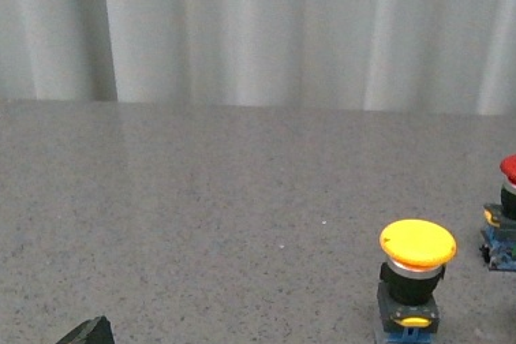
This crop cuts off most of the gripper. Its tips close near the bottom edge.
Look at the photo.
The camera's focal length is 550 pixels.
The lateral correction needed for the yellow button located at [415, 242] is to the right.
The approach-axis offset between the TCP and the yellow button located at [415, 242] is 6.1 in.
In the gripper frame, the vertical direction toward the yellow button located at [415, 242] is down.
